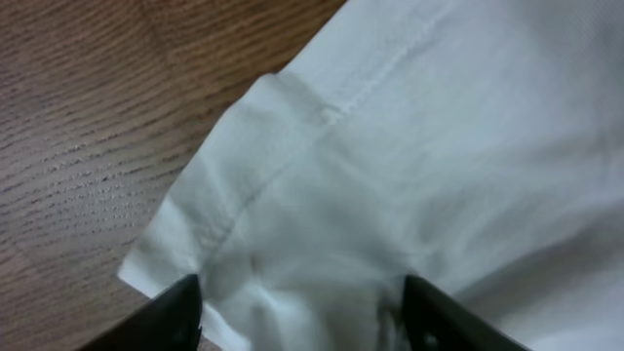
Input: How far must the end effector travel sideways and vertically to aim directly at the white shirt at 409,146? Use inches. Count left and up as positive.
Output: -1.1, 1.6
Input: How far off is the white shirt at 409,146 from whoever took this picture? Use inches.
Output: 3.5
